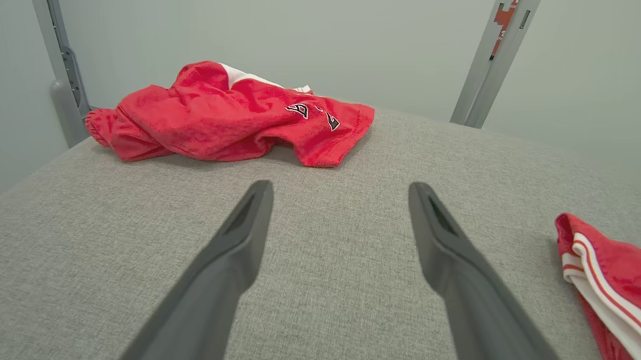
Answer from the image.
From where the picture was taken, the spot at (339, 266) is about 22.0 cm away.
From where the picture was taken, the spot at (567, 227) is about 23.8 cm away.
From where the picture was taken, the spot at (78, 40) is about 80.6 cm away.
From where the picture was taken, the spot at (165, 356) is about 5.7 cm away.
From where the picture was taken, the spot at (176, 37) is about 75.9 cm away.
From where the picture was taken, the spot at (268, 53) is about 74.5 cm away.
